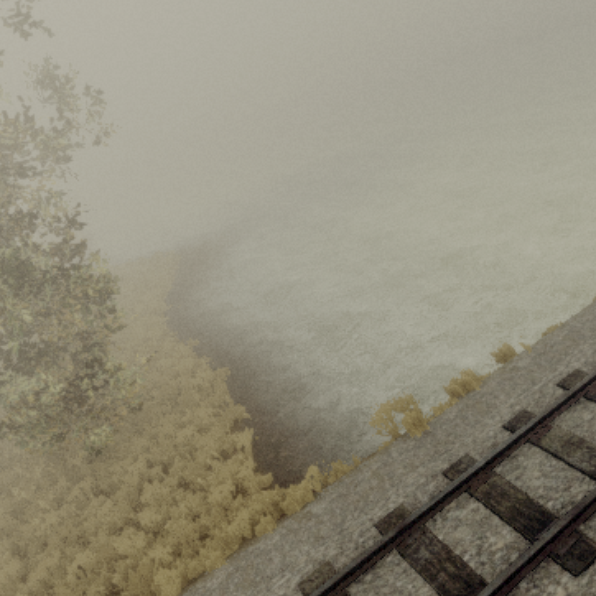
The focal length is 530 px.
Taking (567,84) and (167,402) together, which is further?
(567,84)

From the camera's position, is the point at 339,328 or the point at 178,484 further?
the point at 339,328

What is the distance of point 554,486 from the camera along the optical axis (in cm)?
770

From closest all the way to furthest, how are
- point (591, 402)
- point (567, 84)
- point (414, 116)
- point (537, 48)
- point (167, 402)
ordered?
point (591, 402) → point (167, 402) → point (567, 84) → point (414, 116) → point (537, 48)

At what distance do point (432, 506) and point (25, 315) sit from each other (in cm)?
868

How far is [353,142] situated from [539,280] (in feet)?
114

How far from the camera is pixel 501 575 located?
6.62 m

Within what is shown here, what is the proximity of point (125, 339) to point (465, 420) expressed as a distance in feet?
47.6

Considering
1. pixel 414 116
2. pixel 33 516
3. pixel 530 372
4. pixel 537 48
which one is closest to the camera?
pixel 530 372

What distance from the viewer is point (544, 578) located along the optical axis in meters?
6.62

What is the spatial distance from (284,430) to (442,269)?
8.50 metres

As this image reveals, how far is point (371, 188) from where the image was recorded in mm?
30075

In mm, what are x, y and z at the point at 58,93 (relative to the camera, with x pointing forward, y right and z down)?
(15514, -6934, -6010)

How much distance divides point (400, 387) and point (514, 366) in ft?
9.38

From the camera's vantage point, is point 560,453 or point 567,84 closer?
point 560,453

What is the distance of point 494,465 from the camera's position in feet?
27.4

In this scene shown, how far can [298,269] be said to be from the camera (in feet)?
73.2

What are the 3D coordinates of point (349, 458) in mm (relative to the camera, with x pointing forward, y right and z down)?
(10953, 1102, 3277)

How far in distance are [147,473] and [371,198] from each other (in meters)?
19.8
